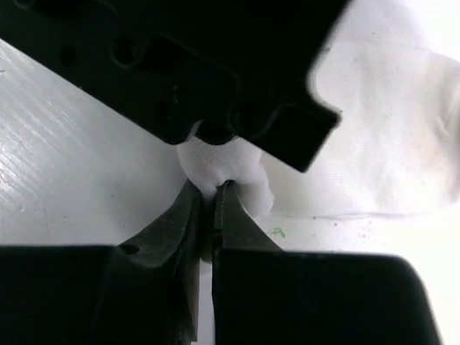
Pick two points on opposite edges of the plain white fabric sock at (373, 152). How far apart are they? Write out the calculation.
Actual size: about 9.0 cm
Edges: (372, 213), (376, 44)
Apparent size = sqrt((376 - 372)^2 + (213 - 44)^2) = 169 px
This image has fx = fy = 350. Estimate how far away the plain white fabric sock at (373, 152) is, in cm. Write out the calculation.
Depth = focal length * actual size / apparent size = 350 * 9.0 / 169 = 18.6 cm
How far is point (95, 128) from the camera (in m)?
0.142
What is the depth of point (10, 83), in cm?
13.2
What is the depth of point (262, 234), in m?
0.086
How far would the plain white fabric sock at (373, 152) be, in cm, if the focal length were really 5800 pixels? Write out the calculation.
Depth = focal length * actual size / apparent size = 5800 * 9.0 / 169 = 308.9 cm
